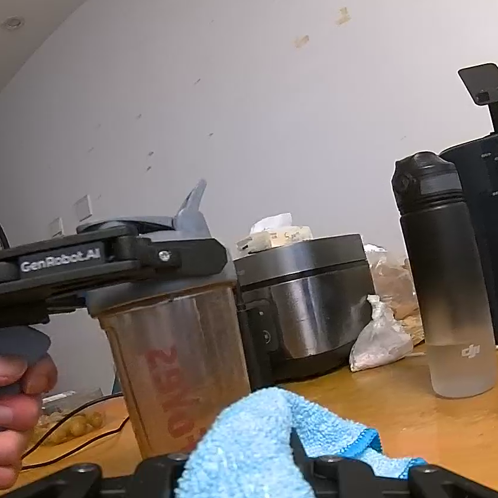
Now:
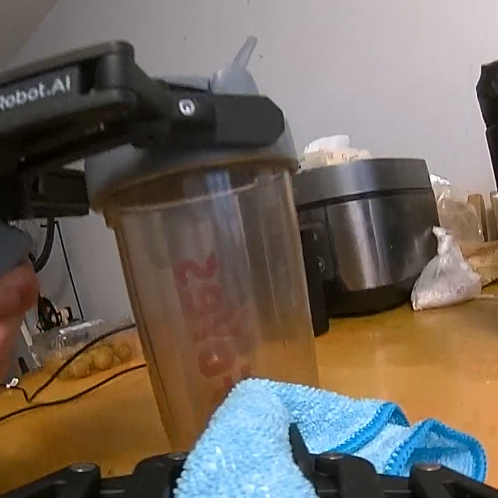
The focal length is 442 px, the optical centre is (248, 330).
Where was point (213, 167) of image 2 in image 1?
[179, 293]
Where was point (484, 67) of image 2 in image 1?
[397, 162]
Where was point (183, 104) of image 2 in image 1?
[162, 254]
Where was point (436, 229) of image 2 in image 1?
[371, 297]
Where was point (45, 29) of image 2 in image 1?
[5, 98]
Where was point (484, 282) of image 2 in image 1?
[416, 341]
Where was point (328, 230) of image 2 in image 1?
[272, 306]
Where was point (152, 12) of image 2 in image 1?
[109, 88]
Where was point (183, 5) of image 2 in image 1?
[138, 82]
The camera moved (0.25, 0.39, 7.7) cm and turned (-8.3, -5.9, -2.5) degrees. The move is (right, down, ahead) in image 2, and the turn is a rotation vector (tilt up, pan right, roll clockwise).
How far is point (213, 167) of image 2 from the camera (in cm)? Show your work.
Match in image 1: (179, 293)
Lens distortion: too large to triangulate
Depth by eye ≈ 15.3 cm
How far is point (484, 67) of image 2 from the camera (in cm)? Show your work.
Match in image 1: (397, 162)
Lens distortion: too large to triangulate
Depth by eye ≈ 28.0 cm
